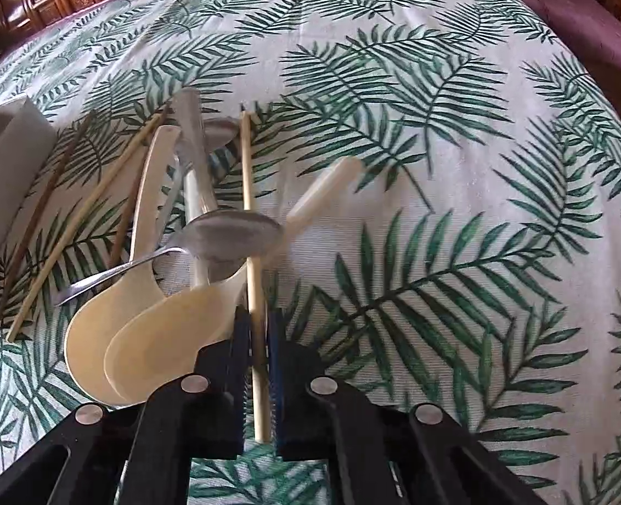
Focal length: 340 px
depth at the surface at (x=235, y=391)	7.9 cm
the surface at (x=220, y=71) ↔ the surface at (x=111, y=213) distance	14.7 cm
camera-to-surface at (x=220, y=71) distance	24.1 cm
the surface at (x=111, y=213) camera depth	18.3 cm
